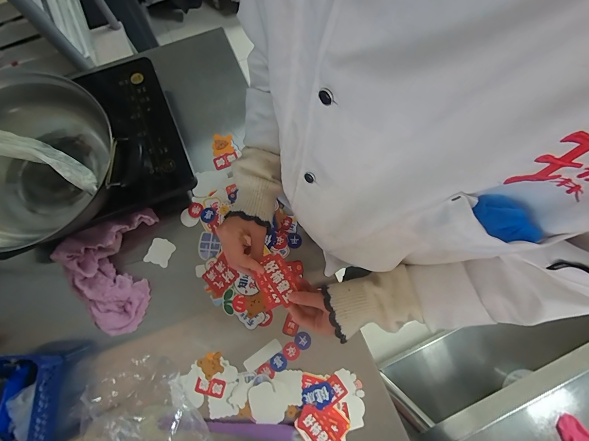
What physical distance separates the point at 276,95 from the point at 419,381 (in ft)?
4.108

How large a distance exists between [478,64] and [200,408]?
0.567 metres

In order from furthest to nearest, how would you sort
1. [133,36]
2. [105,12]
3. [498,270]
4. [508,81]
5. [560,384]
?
[133,36]
[105,12]
[560,384]
[498,270]
[508,81]

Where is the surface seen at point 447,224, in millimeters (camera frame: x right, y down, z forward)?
(124, 3, 223)

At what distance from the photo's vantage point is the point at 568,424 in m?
0.479

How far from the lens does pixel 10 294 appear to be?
0.566 meters

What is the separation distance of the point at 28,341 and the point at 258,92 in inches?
24.03

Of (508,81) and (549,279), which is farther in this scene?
(549,279)

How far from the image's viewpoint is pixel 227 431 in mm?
460

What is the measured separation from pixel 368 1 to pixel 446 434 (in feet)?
2.182

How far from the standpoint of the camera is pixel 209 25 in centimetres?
173.7

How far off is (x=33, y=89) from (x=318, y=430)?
0.715 metres

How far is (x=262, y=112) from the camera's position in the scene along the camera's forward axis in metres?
0.389

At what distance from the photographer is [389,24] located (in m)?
0.177

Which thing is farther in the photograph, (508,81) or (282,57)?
(282,57)

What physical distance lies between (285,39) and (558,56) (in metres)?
0.188

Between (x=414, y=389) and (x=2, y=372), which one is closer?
(x=2, y=372)

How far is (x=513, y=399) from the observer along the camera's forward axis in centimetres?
51.3

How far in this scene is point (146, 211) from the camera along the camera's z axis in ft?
1.679

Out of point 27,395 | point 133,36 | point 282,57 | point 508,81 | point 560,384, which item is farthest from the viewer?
point 133,36

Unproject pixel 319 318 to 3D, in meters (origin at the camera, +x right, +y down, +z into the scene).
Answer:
(0.034, 0.134, 0.377)

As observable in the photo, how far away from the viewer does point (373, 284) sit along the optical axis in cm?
34.8

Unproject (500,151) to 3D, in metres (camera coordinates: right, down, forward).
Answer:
(0.129, -0.043, 0.173)
